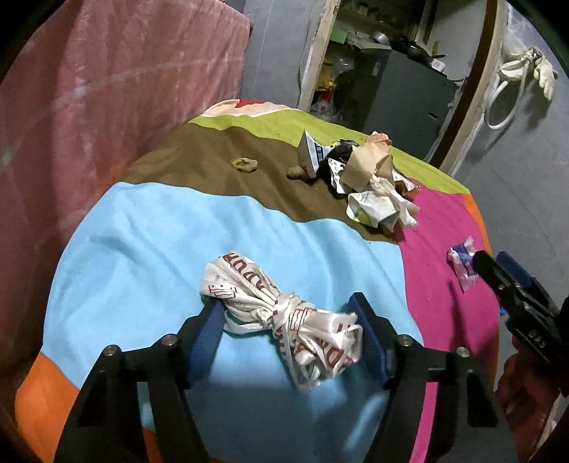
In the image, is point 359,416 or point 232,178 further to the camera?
point 232,178

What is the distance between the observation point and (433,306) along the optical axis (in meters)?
0.134

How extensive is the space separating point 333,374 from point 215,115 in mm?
372

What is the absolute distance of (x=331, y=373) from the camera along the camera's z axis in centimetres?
8.0

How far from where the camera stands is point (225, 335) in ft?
0.340

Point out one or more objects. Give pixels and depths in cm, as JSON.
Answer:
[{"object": "small brown scrap", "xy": [244, 165], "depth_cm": 19.6}]

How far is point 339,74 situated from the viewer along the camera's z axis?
50.96 inches

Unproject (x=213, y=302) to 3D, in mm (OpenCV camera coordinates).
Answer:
(-36, 31, 100)

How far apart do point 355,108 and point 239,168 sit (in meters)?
1.273

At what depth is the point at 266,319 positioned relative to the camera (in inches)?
3.72

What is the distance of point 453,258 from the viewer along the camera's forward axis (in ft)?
0.545

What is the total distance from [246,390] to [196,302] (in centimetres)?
5.4

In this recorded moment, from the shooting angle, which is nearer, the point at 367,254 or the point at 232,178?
the point at 367,254

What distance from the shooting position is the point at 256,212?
0.151 m

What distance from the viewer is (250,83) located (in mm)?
598

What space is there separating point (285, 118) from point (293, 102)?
0.447 m

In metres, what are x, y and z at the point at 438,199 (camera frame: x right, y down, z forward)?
(0.215, -0.057, 0.249)

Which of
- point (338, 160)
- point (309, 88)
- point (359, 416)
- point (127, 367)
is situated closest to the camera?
point (127, 367)
